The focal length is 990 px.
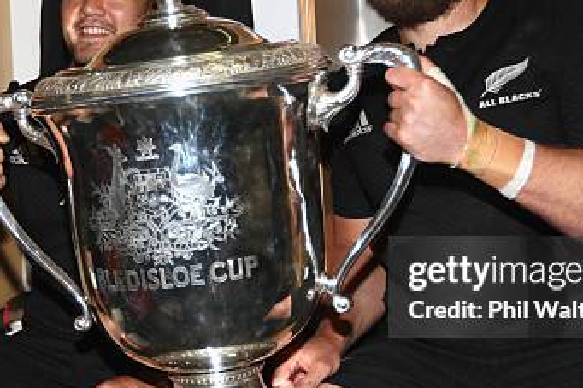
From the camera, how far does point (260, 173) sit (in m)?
0.94

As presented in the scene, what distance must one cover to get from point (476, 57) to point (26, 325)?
2.73 feet

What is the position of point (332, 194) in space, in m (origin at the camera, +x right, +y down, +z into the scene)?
(0.07, 0.00, 1.57)

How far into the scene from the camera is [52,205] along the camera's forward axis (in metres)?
1.62

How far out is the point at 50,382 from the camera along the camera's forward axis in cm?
149

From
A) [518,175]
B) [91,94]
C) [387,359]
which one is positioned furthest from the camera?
[387,359]

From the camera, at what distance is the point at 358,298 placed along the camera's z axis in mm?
1467

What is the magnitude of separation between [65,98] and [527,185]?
518 millimetres

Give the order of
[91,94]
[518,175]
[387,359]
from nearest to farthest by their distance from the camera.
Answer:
1. [91,94]
2. [518,175]
3. [387,359]

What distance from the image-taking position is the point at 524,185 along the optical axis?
111 centimetres

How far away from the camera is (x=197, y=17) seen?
989 mm

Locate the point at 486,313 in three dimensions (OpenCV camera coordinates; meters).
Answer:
(0.27, 0.16, 1.36)

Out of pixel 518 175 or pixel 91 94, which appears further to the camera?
pixel 518 175

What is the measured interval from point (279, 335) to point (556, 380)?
0.44 meters

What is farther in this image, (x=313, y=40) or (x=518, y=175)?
(x=313, y=40)

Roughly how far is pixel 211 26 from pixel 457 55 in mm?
580

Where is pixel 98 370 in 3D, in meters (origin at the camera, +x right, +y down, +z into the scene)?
(-0.29, 0.27, 1.50)

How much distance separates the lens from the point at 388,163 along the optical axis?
1.45 m

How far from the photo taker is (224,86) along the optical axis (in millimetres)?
887

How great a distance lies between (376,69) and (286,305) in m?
0.64

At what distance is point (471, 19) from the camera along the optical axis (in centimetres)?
151

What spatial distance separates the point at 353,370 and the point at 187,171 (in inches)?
20.6
